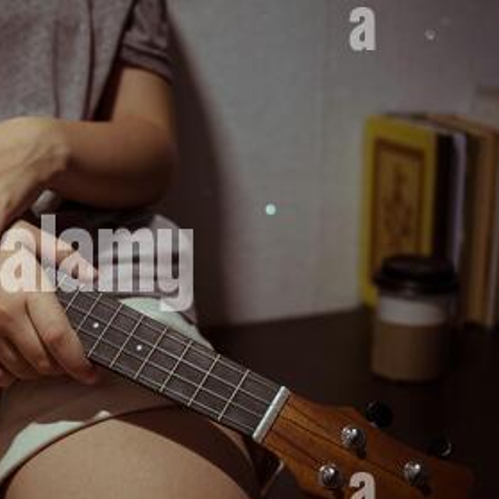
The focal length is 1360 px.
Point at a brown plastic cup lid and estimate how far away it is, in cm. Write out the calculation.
Position in the image: (417, 276)
Edge pixels: (374, 276), (456, 278)
Span in pixels = √((456 − 374)² + (278 − 276)²) = 82 px
Physical span ≈ 8.3 cm
Distance from the camera = focal length × physical span ÷ span in pixels = 1360 × 8.3 ÷ 82 = 137.7 cm
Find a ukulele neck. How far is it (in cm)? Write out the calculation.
Position in the image: (172, 363)
Edge pixels: (58, 297), (274, 419)
Span in pixels = √((274 − 58)² + (419 − 297)²) = 248 px
Physical span ≈ 16.5 cm
Distance from the camera = focal length × physical span ÷ span in pixels = 1360 × 16.5 ÷ 248 = 90.5 cm
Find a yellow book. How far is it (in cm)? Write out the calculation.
Position in the image: (399, 194)
Edge pixels: (372, 304), (408, 120)
Span in pixels = √((408 − 372)² + (304 − 120)²) = 187 px
Physical span ≈ 21.0 cm
Distance from the camera = focal length × physical span ÷ span in pixels = 1360 × 21.0 ÷ 187 = 152.7 cm
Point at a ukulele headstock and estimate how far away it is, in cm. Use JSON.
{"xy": [367, 464], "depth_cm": 88.6}
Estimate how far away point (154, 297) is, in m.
1.028
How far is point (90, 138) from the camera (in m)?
1.034
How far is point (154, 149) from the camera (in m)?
1.096
